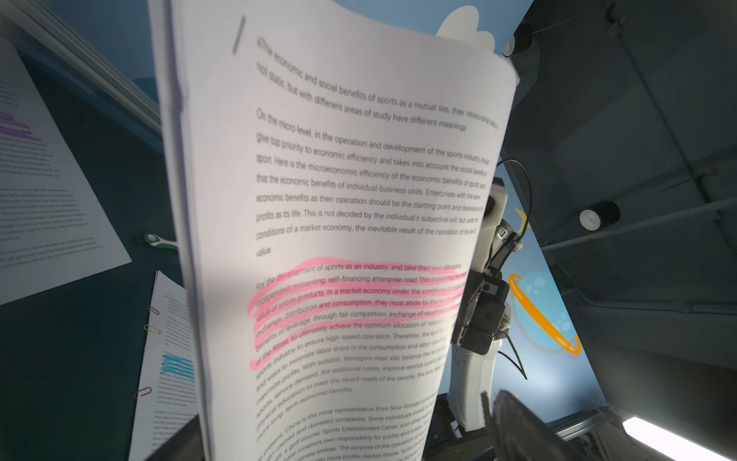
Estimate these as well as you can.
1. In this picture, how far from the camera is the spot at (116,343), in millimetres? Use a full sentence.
The spot at (116,343) has a depth from the camera of 339 millimeters.
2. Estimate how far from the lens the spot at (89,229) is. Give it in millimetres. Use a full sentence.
Measured from the camera, the spot at (89,229) is 354 millimeters away.
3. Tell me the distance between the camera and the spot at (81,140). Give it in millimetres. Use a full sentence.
Relative to the camera, the spot at (81,140) sits at a depth of 390 millimeters.
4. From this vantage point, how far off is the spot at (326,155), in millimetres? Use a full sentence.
The distance from the camera to the spot at (326,155) is 125 millimeters.
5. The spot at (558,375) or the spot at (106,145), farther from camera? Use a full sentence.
Comparing the spot at (558,375) with the spot at (106,145), the object at greater depth is the spot at (558,375).
